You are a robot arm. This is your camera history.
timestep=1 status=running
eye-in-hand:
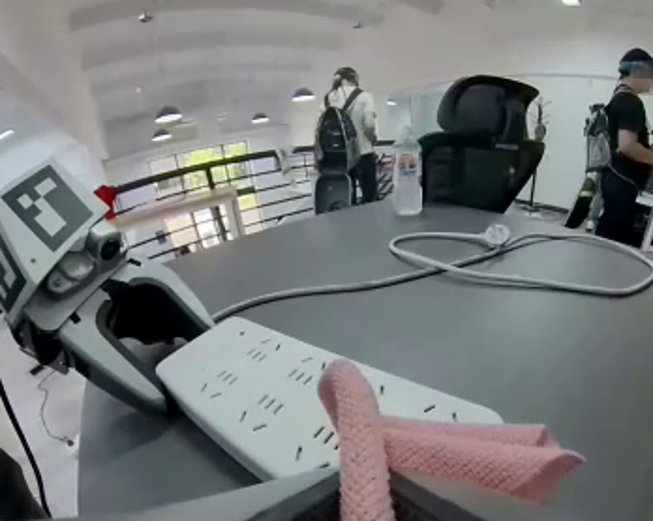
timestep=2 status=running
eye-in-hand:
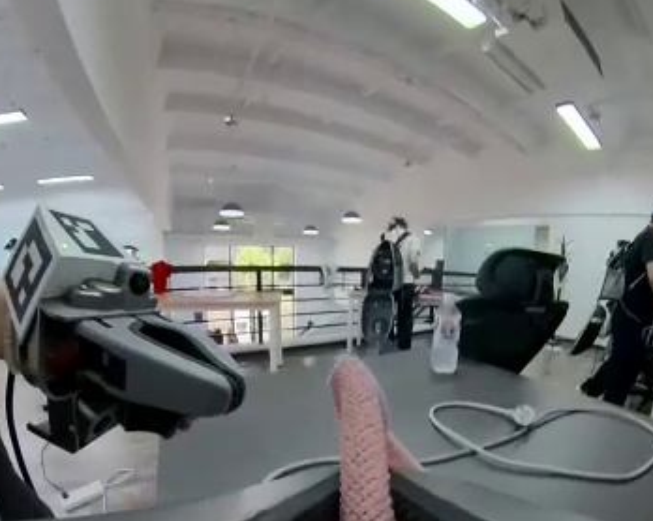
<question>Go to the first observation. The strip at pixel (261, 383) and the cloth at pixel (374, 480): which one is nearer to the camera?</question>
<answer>cloth</answer>
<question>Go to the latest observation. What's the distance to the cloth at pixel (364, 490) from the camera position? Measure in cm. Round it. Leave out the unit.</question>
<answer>7</answer>
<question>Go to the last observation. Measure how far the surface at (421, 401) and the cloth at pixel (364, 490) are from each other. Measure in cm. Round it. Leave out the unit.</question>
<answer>50</answer>
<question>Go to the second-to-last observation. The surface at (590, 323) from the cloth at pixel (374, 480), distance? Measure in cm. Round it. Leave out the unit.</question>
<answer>28</answer>
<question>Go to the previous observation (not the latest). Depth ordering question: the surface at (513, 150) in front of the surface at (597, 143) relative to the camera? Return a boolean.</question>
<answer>True</answer>
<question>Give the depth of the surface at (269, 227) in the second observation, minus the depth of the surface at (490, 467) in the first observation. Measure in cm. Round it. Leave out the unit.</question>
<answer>587</answer>
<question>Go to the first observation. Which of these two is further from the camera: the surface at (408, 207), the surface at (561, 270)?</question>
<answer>surface at (408, 207)</answer>
